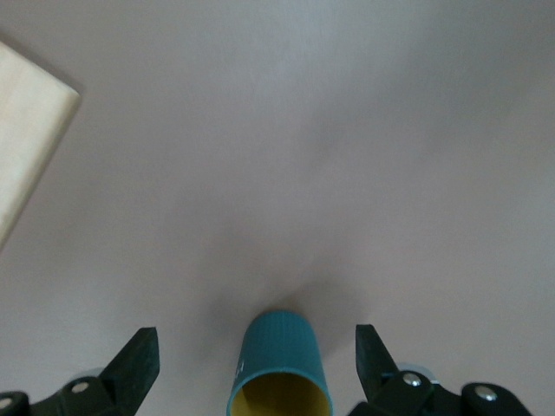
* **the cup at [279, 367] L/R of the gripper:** right
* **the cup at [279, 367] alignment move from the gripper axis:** right 0.5 inches, down 2.5 inches
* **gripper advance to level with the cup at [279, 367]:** 2.9 inches
